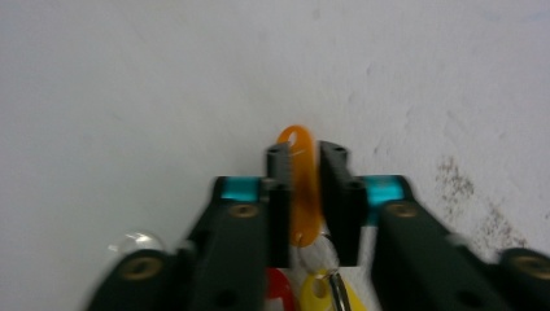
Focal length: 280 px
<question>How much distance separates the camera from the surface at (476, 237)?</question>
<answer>0.117 meters.</answer>
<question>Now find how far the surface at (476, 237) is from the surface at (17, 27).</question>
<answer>0.237 meters.</answer>
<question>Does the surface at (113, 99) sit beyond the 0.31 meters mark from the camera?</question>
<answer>No.</answer>
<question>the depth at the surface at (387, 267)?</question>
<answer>0.064 meters.</answer>
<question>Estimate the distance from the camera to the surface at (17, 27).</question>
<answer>0.141 meters.</answer>
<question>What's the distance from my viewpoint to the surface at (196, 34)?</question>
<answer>0.144 meters.</answer>
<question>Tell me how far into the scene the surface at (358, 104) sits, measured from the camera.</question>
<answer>0.136 meters.</answer>
